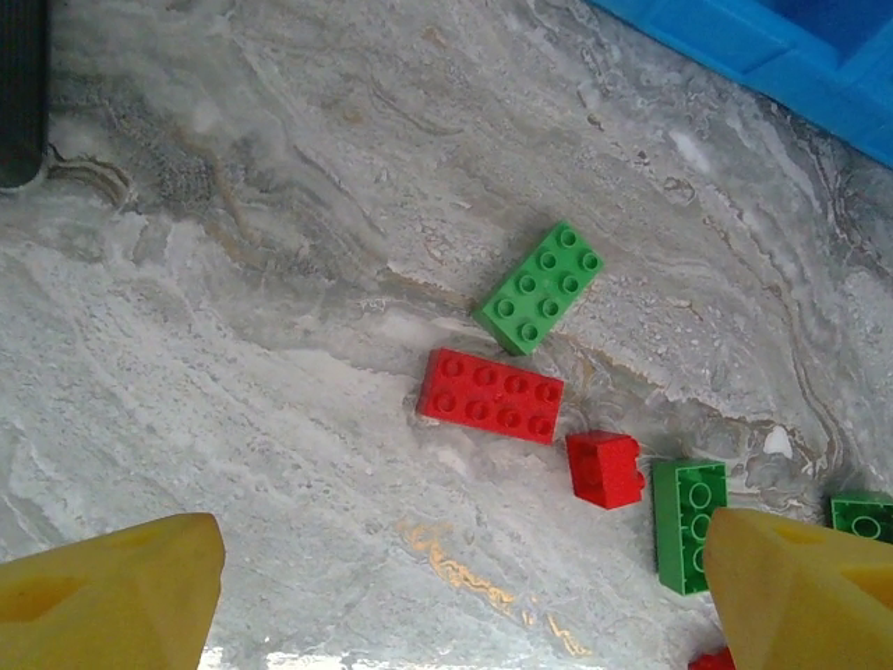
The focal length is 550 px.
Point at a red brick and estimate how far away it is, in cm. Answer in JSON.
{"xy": [491, 395], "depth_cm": 25.5}
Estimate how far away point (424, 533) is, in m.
0.26
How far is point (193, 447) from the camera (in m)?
0.23
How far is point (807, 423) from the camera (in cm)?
33.0
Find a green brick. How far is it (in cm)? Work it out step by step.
Location: (542, 286)
Edges: (496, 340), (586, 243)
Apparent size = √((586 - 496)² + (340 - 243)²) = 132 px
Physical size ≈ 6.6 cm
Depth = focal length × physical size / apparent size = 550 × 6.6 / 132 = 27.5 cm
